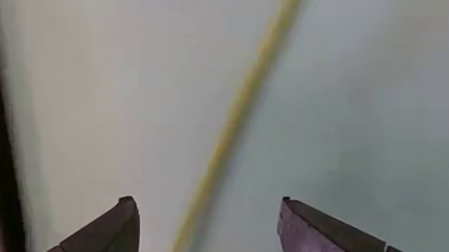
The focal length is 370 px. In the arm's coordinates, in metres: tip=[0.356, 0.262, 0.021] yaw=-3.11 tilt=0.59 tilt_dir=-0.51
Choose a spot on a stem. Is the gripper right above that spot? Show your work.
Stem: at (234, 128)
Where the gripper would land: (235, 203)
Error right in the picture ≈ 0.000 m
Error up in the picture ≈ 0.025 m
Picture right, in the arm's axes = (cos(yaw), sin(yaw)) = (cos(-3.11), sin(-3.11)) = (-1.000, -0.032)
Picture up, in the arm's axes = (-sin(yaw), cos(yaw)) = (0.032, -1.000)
Move = error right × picture right + error up × picture up = 0.000 × (-1.000, -0.032) + 0.025 × (0.032, -1.000) = (0.001, -0.025) m
Target = tip + move = (0.356, 0.262) + (0.001, -0.025) = (0.357, 0.237) m
Length of the move = √(0.001² + (-0.025)²) = 0.025 m
Lined up (within 0.02 m)? 0.025 ≥ 0.02, so no
